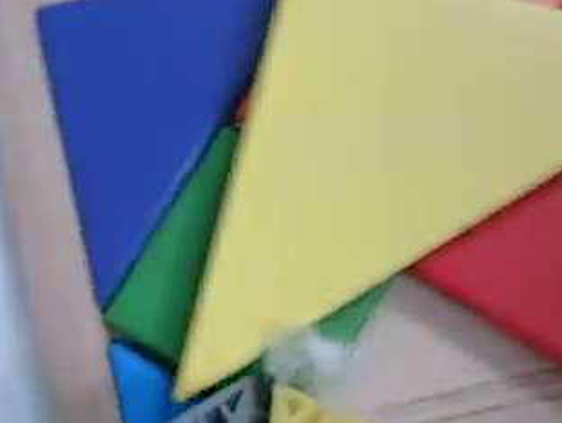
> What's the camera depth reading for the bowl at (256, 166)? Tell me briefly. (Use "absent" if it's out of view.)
absent
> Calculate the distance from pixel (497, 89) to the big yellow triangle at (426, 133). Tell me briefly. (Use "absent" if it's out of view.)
I'd say 13 mm.
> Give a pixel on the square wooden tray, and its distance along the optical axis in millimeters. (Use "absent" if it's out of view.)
(11, 224), 137 mm
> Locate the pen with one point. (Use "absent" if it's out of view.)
absent
